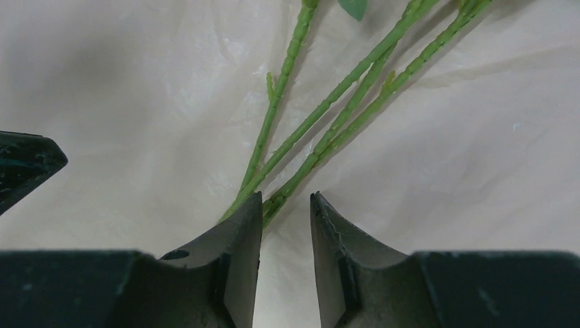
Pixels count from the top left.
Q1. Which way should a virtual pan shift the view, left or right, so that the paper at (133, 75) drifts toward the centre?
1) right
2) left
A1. 2)

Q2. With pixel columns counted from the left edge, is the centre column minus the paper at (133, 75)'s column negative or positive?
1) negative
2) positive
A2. 2)

